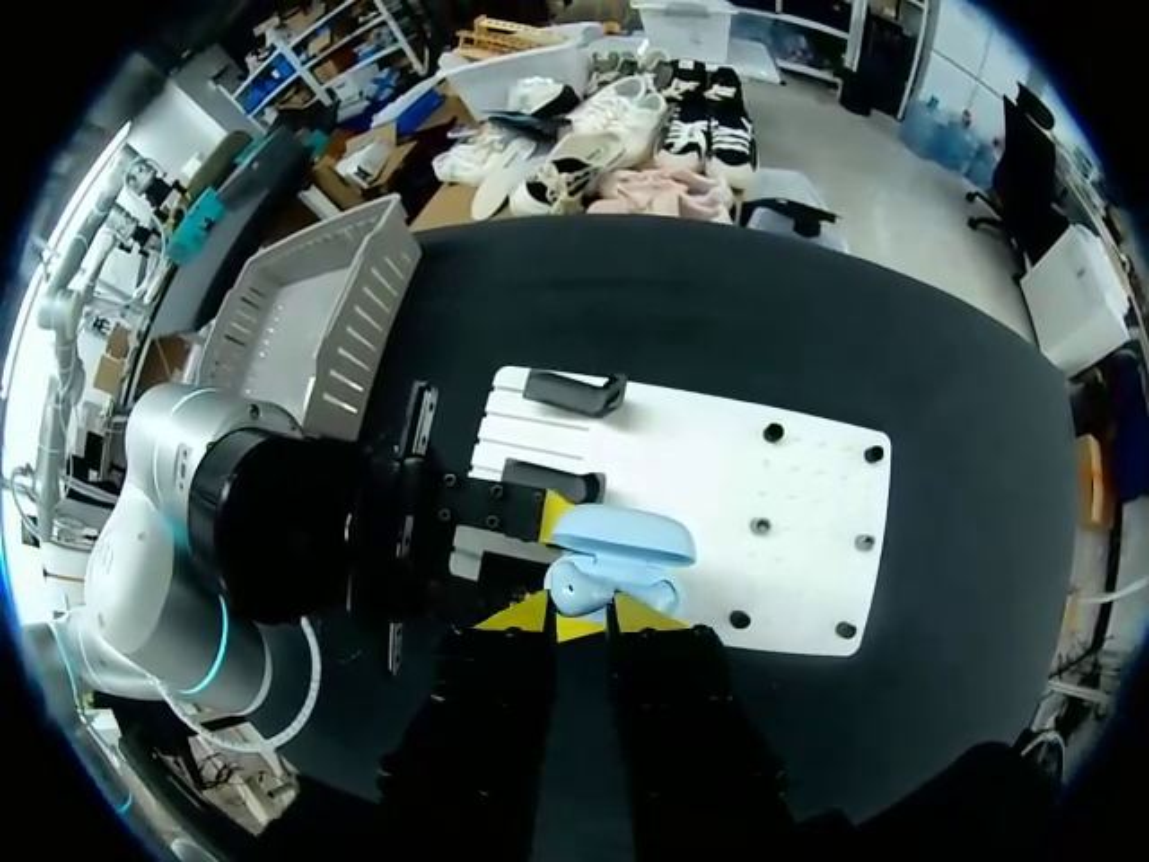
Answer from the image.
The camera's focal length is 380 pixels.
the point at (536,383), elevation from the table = 3 centimeters.
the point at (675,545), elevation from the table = 13 centimeters.
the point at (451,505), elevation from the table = 12 centimeters.
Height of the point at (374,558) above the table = 12 centimeters.
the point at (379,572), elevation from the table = 12 centimeters.
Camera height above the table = 25 centimeters.
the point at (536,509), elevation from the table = 12 centimeters.
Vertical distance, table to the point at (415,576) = 12 centimeters.
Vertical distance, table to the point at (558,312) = 0 centimeters.
